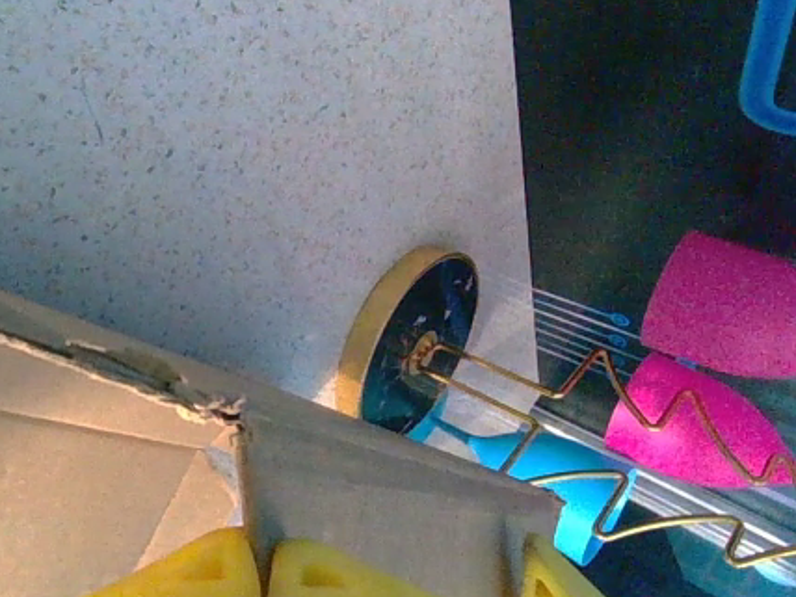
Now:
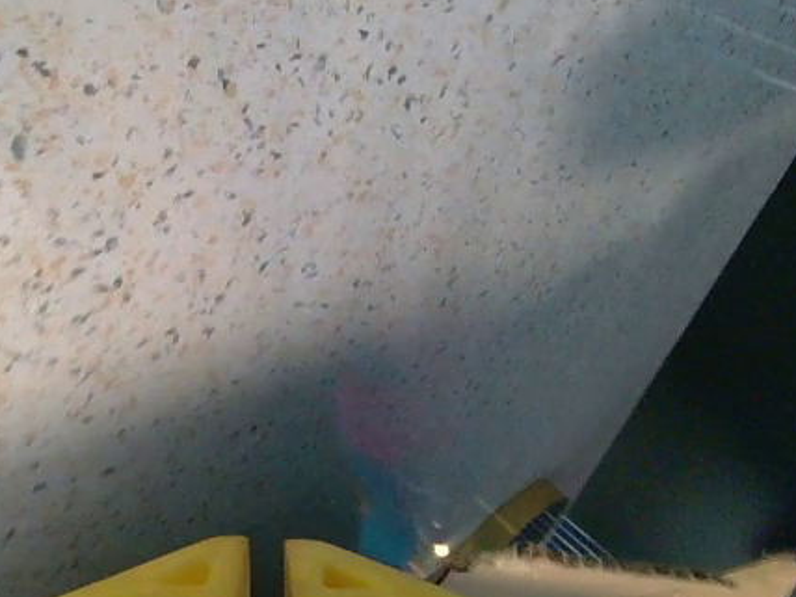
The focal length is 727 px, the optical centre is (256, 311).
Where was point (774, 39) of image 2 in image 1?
out of view
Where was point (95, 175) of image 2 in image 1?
out of view
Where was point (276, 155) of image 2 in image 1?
out of view
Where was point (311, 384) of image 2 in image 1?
out of view
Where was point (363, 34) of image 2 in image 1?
out of view
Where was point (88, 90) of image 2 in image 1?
out of view
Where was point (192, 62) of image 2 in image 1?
out of view
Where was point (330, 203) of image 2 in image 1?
out of view
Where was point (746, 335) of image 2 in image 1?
out of view
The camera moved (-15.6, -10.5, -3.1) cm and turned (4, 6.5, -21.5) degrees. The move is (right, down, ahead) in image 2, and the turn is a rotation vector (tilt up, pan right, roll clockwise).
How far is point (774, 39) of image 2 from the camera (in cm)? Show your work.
In image 1: out of view, so can't triangulate
Depth ≈ 28.7 cm
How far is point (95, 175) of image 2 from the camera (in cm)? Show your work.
In image 1: out of view, so can't triangulate
Depth ≈ 12.3 cm
